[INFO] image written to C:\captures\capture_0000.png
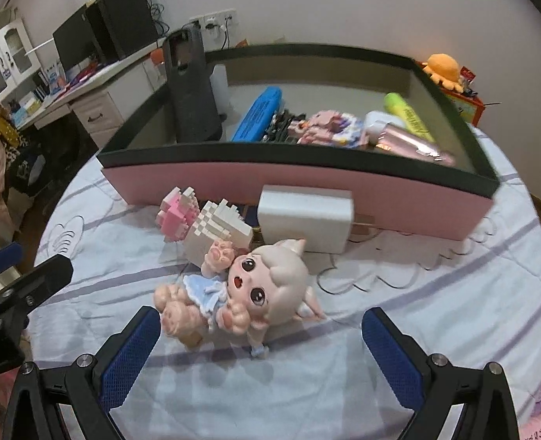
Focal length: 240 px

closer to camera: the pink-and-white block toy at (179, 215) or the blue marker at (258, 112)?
the pink-and-white block toy
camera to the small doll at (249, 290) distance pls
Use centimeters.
about 10.2 centimetres
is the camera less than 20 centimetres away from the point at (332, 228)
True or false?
true
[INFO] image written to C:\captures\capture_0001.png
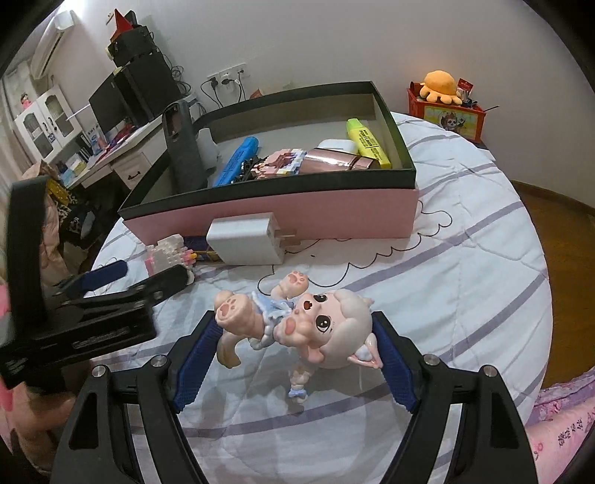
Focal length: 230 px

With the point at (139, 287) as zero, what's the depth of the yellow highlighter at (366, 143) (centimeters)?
about 9.6 centimetres
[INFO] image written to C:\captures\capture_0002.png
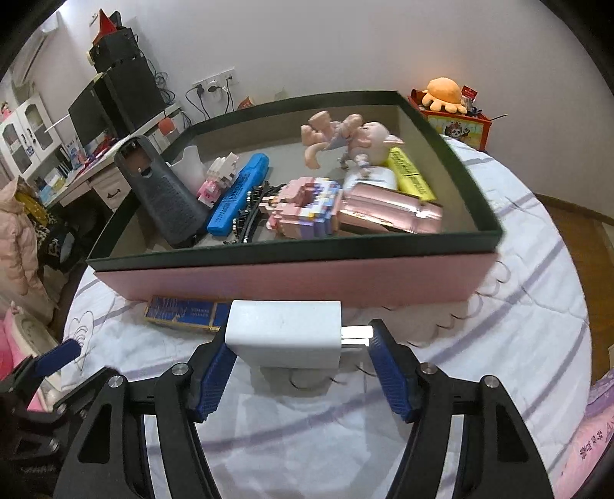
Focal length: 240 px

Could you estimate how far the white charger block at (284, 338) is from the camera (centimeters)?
about 9.2 centimetres
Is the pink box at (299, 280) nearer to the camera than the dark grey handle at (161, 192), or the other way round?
the pink box
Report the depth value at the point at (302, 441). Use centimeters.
about 9.7 centimetres
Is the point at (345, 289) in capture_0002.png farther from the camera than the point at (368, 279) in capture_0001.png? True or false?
false
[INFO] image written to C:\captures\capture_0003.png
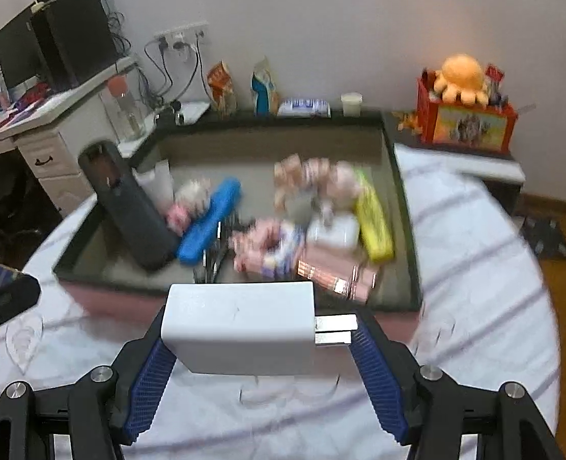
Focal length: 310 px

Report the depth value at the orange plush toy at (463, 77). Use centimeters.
about 76.6 centimetres
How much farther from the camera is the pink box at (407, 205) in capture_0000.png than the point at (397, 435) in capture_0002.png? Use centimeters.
3.8 centimetres
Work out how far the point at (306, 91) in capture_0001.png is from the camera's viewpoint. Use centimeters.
about 26.9 centimetres
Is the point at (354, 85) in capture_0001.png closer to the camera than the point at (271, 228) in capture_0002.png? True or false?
false
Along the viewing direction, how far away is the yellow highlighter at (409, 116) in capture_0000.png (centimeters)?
about 19.7 centimetres
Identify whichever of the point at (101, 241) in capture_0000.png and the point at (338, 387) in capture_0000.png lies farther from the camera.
the point at (101, 241) in capture_0000.png
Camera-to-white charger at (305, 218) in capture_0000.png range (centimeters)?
about 12.2 centimetres
